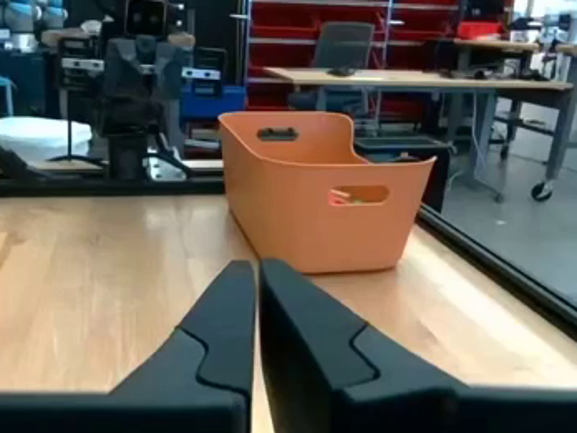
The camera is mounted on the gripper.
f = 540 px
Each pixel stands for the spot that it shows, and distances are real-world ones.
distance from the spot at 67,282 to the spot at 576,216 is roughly 3.557 m
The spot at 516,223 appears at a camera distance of 3.294 m.
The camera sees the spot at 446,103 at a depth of 3.984 m.
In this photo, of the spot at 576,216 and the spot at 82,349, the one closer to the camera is the spot at 82,349.
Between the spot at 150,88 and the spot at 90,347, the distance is 0.260 m.
